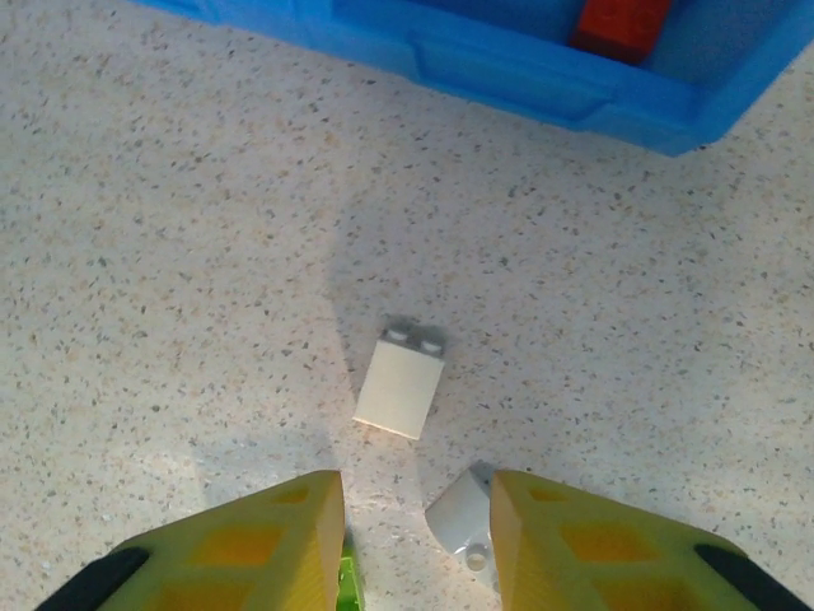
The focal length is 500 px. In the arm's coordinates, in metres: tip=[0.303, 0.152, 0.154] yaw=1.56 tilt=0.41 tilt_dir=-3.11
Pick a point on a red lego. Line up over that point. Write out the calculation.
Red lego: pixel (620, 31)
Going straight down, the gripper lands at: (419, 374)
Error right in the picture: about 0.082 m
Error up in the picture: about 0.141 m
Picture right, in the arm's axes = (cos(yaw), sin(yaw)) = (cos(1.56), sin(1.56)) = (0.011, 1.000)
Picture up, in the arm's axes = (-sin(yaw), cos(yaw)) = (-1.000, 0.011)
Move = error right * picture right + error up * picture up = 0.082 * (0.011, 1.000) + 0.141 * (-1.000, 0.011) = (-0.140, 0.084) m
Target = tip + move = (0.303, 0.152) + (-0.140, 0.084) = (0.163, 0.236) m
Distance to move = sqrt((-0.140)^2 + 0.084^2) = 0.163 m
Already lined up (within 0.02 m)? 0.163 >= 0.02, so no
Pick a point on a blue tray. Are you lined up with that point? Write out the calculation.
Blue tray: pixel (490, 51)
Going straight down, the gripper lands at: (419, 374)
Error right in the picture: about 0.026 m
Error up in the picture: about 0.118 m
Picture right, in the arm's axes = (cos(yaw), sin(yaw)) = (cos(1.56), sin(1.56)) = (0.011, 1.000)
Picture up, in the arm's axes = (-sin(yaw), cos(yaw)) = (-1.000, 0.011)
Move = error right * picture right + error up * picture up = 0.026 * (0.011, 1.000) + 0.118 * (-1.000, 0.011) = (-0.118, 0.027) m
Target = tip + move = (0.303, 0.152) + (-0.118, 0.027) = (0.185, 0.179) m
Distance to move = sqrt((-0.118)^2 + 0.027^2) = 0.121 m
Lined up (within 0.02 m)? 0.121 >= 0.02, so no
